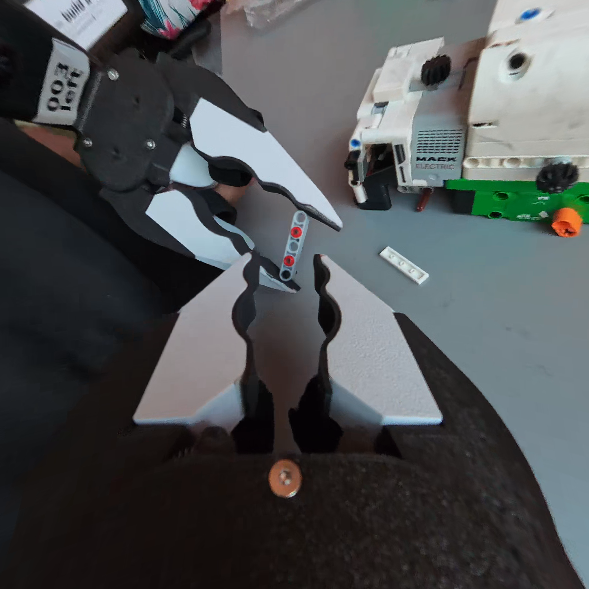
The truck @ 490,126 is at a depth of 0.115 m.
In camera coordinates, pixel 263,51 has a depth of 0.371 m.
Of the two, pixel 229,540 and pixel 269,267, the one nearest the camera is pixel 229,540.
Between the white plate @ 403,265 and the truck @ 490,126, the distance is 0.079 m.
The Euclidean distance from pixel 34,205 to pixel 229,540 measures 0.248 m.
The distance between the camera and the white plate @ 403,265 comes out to 0.174 m.
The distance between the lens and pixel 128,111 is 0.150 m.
